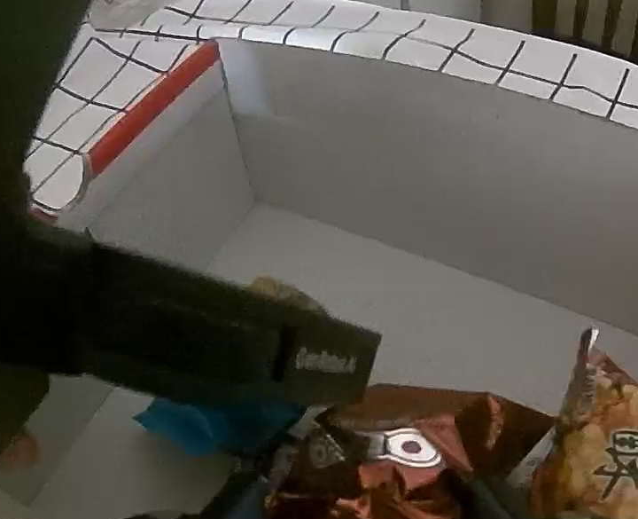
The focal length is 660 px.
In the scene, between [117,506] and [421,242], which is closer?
[117,506]

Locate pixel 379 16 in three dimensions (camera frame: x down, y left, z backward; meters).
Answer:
(-0.181, -0.042, -0.466)

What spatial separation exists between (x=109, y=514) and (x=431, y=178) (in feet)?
0.64

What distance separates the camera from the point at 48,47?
84 mm

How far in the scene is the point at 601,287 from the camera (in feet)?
0.84

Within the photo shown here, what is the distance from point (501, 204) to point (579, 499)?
0.14m

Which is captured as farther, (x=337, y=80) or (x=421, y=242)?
(x=421, y=242)

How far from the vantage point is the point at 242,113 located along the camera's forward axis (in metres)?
0.30

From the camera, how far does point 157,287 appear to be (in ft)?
0.33

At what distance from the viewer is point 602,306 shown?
265 millimetres

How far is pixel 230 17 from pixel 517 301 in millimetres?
343

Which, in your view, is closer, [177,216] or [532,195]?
[532,195]

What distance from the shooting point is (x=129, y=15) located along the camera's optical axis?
516 millimetres

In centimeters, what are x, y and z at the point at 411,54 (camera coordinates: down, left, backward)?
(-13.6, -5.9, -42.0)

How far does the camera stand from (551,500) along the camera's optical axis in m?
0.16

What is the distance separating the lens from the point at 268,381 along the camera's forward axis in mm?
115

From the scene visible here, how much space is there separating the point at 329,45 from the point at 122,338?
0.37m
